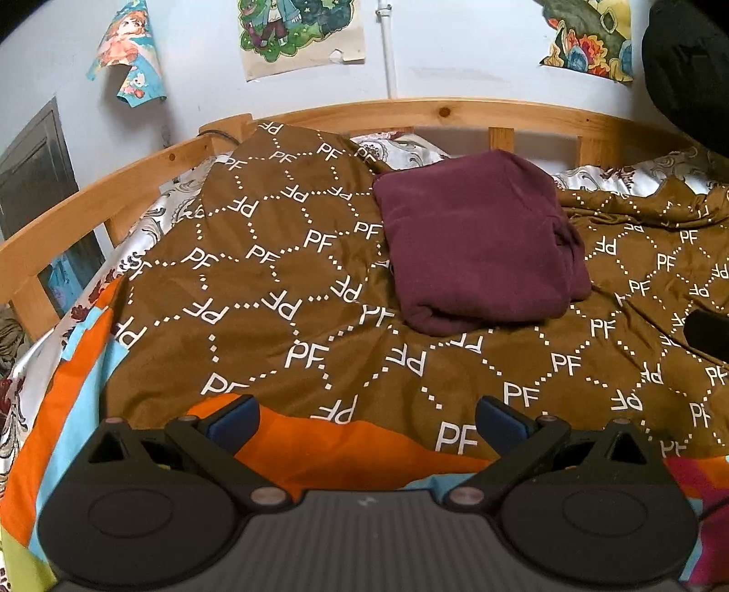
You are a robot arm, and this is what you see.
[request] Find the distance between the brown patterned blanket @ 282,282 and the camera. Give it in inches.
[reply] I'd estimate 12.5 inches.
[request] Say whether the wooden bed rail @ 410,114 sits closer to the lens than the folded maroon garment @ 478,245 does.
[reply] no
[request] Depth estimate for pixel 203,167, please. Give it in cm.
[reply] It's about 45.6 centimetres away.
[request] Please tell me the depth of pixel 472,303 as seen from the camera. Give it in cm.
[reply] Close to 28.1 centimetres.
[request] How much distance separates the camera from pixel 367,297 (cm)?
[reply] Pixel 367,297 sits about 33.4 centimetres away.
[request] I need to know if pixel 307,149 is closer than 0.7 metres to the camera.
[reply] yes
